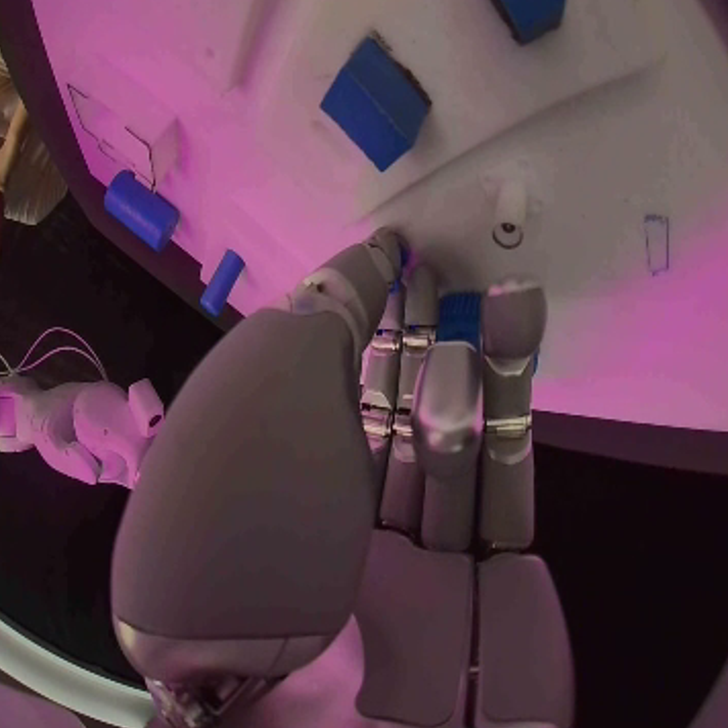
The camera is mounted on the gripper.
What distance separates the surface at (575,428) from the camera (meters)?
Roughly 0.174 m from the viewpoint.
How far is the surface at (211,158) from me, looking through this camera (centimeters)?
Roughly 11.7 cm.
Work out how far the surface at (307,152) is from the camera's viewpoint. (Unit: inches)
About 3.6 in.
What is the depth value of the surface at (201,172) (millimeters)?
I'd estimate 129 mm.
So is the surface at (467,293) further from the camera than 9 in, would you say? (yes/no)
no
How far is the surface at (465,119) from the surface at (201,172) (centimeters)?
roughly 14.3 cm
